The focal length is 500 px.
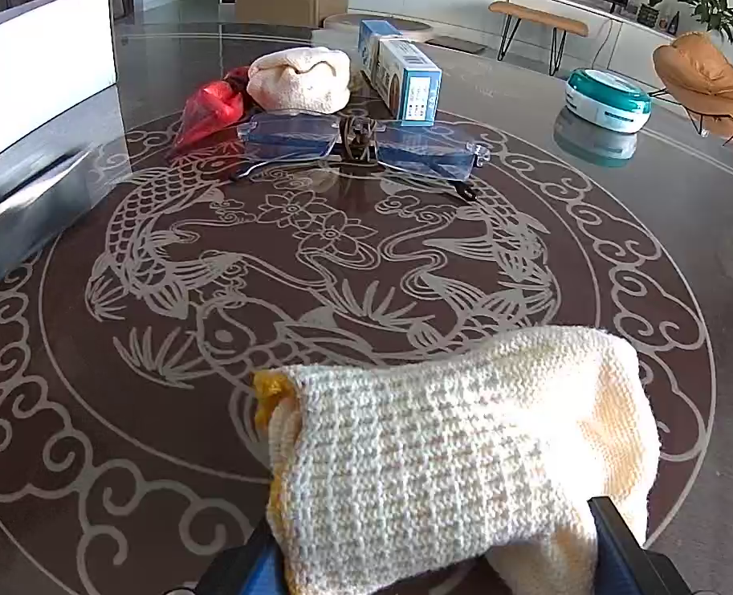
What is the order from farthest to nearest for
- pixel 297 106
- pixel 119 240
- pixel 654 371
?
pixel 297 106
pixel 119 240
pixel 654 371

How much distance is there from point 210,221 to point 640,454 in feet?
0.630

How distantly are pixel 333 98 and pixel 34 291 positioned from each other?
19.0 centimetres

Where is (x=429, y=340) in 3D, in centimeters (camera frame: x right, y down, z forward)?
(2.1, 1.4, 16.8)

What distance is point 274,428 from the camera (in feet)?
0.356

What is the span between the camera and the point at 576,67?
2.311m

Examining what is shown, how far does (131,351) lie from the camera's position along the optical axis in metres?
0.159

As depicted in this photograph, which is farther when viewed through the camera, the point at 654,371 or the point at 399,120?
the point at 399,120

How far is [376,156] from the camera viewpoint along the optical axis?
0.257 metres

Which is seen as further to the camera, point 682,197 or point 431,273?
point 682,197

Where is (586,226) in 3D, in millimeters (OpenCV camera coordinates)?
(109, -39, 231)

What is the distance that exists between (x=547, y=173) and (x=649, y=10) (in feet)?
9.261

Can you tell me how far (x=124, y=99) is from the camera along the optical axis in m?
0.351

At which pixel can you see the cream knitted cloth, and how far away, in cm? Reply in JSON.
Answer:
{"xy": [454, 461], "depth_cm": 9.7}

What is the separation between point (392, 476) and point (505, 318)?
0.098 metres

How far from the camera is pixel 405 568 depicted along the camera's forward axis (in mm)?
90

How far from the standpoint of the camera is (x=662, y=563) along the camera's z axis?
0.232ft

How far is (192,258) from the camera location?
196 millimetres
